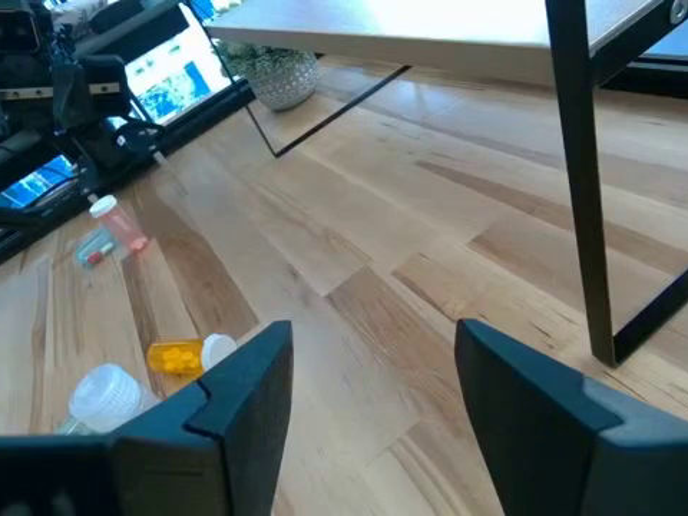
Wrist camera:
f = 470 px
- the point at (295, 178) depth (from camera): 45.8 centimetres
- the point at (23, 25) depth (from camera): 44.6 centimetres
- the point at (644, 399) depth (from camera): 19.4 centimetres
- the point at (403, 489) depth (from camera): 20.5 centimetres
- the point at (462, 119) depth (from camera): 40.9 centimetres
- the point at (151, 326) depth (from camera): 37.1 centimetres
